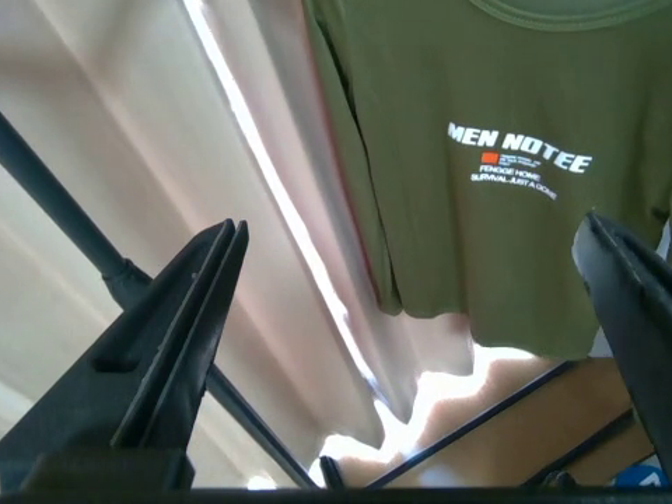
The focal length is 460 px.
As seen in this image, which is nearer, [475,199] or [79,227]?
[79,227]

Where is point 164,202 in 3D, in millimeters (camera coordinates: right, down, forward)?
(-207, -61, 574)

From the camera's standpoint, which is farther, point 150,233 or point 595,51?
point 150,233

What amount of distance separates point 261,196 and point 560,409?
0.862 metres

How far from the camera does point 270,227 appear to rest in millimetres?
586

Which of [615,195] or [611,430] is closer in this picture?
[615,195]

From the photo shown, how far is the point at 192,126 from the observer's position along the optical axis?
49.0cm

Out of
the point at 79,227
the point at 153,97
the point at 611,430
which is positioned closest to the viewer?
the point at 79,227

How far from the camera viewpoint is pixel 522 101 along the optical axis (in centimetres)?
40.8

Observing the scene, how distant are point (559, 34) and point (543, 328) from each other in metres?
0.430

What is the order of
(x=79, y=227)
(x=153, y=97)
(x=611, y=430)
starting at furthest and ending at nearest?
(x=611, y=430)
(x=153, y=97)
(x=79, y=227)

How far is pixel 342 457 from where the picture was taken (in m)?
1.045

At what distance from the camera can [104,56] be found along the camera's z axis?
44.4 centimetres

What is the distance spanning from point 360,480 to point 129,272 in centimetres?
84.2

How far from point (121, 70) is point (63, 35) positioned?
5.0 cm

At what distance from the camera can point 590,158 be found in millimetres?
410

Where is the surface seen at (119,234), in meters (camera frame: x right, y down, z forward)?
(-0.240, -0.020, 0.530)

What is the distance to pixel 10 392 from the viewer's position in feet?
1.928

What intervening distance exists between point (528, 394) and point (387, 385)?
0.381 metres

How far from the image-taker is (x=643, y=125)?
14.29 inches

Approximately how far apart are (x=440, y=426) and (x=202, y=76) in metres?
0.898

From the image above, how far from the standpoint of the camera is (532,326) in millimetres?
643

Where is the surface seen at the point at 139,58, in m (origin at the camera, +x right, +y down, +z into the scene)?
(-0.182, -0.181, 0.438)
